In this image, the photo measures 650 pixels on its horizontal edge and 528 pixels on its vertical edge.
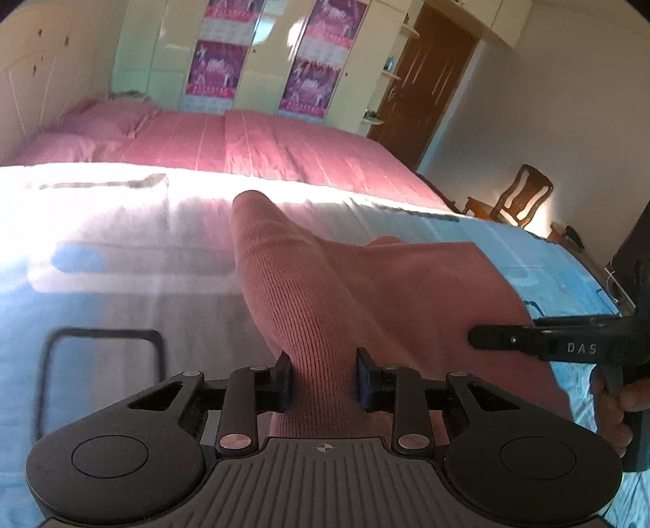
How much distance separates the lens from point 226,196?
371 millimetres

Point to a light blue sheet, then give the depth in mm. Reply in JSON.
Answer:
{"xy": [122, 284], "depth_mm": 214}

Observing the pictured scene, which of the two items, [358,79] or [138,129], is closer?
[138,129]

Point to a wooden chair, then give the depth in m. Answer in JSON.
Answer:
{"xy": [516, 198], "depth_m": 2.337}

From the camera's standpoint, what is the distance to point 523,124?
2.195 m

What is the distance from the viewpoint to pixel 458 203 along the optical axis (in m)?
3.072

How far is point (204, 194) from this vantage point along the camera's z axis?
358 mm

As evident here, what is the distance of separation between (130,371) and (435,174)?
3.732m

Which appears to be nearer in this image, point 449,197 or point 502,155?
point 502,155

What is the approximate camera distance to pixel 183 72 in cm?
154.8

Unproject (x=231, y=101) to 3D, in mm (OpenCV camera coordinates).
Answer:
(-713, -1339, 1849)

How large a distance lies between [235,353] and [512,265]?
1.762ft

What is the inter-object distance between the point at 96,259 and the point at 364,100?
258.3 centimetres

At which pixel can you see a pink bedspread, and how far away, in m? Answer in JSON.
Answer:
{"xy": [264, 145], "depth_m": 1.144}

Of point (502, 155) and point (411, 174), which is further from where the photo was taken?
point (502, 155)

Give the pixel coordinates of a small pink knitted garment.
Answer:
[366, 291]

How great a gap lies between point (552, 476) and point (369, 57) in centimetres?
266.7

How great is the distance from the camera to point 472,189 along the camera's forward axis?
113.72 inches

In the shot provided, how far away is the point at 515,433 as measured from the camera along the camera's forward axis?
0.059m

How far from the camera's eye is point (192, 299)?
235 millimetres

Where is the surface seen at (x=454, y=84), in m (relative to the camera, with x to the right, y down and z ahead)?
(1.403, -2.246, 2.665)
